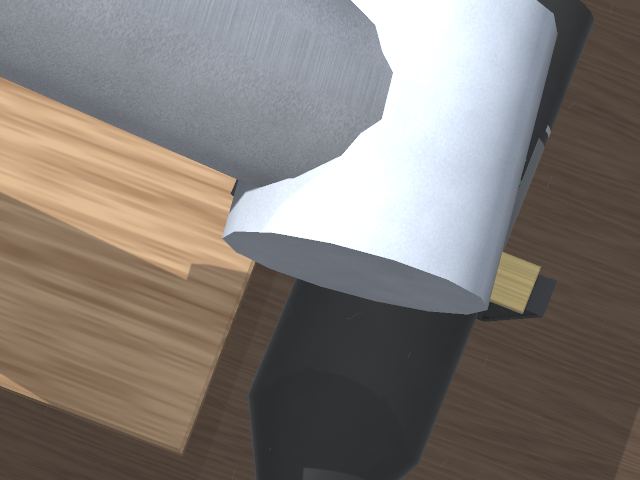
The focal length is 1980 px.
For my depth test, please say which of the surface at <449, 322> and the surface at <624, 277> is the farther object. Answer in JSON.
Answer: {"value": "surface at <624, 277>"}
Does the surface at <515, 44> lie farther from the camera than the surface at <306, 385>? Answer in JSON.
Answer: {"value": false}
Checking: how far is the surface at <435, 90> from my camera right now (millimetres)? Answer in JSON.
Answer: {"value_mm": 602}
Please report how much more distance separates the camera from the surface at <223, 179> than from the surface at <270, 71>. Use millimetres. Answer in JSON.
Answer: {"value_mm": 477}
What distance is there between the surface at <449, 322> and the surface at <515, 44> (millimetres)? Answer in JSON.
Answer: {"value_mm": 318}
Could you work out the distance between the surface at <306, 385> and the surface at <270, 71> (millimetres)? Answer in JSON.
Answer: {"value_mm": 347}
